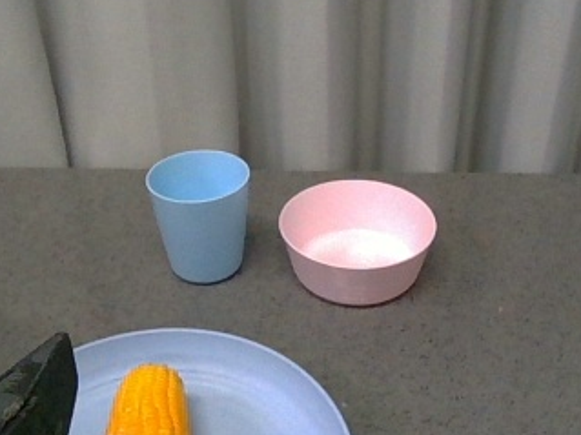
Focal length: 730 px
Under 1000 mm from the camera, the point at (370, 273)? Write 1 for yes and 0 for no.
1

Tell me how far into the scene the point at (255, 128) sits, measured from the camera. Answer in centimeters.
about 71.9 cm

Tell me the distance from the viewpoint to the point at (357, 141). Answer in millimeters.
about 724 mm

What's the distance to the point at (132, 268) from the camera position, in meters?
about 0.589 m

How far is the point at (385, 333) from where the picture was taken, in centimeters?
about 51.4 cm

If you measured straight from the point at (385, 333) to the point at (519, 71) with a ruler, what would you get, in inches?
about 12.0 in

